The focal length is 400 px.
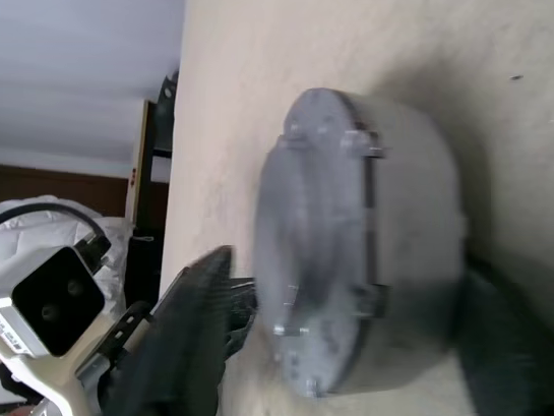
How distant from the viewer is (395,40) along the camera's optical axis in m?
0.13

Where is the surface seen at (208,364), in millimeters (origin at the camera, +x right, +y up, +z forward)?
(-13, -30, 77)

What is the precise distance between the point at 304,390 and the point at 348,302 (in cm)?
2.9

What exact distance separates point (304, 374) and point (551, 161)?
7.0 cm

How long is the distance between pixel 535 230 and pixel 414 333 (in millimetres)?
32

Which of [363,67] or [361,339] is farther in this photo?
[363,67]

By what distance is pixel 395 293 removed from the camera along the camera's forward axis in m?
0.07

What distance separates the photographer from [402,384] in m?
0.09

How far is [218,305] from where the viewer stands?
8.6cm

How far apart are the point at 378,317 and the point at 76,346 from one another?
175 millimetres

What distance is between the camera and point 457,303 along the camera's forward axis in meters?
0.08

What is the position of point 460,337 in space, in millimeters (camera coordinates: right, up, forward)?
(38, -27, 81)

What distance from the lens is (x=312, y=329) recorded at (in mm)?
89

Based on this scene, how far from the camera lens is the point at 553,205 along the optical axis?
7.6cm

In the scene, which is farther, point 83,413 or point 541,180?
point 83,413

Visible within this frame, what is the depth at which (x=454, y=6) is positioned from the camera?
4.09 inches

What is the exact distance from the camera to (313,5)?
0.18m

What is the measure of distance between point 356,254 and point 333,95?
0.04 metres

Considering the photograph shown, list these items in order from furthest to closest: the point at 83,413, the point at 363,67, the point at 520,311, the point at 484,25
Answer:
the point at 83,413, the point at 363,67, the point at 484,25, the point at 520,311

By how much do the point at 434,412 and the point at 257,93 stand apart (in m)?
0.20

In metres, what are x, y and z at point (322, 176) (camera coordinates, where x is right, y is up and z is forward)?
(0.011, 0.007, 0.091)

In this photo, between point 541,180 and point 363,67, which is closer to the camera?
point 541,180

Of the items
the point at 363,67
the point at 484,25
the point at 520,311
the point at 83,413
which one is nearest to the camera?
the point at 520,311
